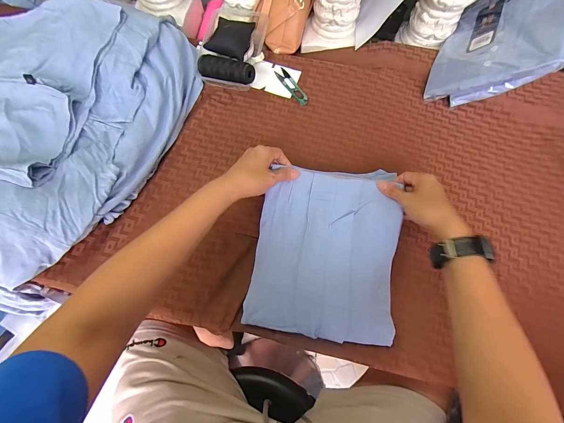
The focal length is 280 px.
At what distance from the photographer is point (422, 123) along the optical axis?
0.546 metres

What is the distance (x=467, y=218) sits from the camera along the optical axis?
0.484 metres

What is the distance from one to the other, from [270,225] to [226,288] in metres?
0.118

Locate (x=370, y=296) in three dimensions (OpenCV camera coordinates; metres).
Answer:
(0.128, 0.122, 0.407)

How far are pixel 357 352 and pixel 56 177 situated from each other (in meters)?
0.526

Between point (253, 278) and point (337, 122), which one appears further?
point (337, 122)

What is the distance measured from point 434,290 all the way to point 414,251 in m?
0.064

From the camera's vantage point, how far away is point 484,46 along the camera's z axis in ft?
1.606

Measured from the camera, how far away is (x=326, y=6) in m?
0.569

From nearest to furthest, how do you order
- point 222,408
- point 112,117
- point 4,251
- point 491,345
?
1. point 491,345
2. point 4,251
3. point 222,408
4. point 112,117

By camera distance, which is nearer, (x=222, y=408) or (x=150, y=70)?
(x=222, y=408)

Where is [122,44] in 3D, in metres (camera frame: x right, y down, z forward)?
(-0.283, -0.298, 0.508)

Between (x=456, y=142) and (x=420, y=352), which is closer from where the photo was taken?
(x=420, y=352)

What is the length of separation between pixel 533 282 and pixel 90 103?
0.798m

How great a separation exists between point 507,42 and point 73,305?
0.711 m

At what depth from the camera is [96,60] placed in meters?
0.496

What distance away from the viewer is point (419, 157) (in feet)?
1.714

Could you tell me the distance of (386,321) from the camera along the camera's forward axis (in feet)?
1.326

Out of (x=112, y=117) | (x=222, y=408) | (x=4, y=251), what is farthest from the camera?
(x=112, y=117)

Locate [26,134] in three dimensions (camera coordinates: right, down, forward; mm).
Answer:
(-406, -123, 461)

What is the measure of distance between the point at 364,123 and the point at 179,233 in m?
0.406

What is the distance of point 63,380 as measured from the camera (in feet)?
0.774

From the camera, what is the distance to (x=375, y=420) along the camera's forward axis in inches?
18.44
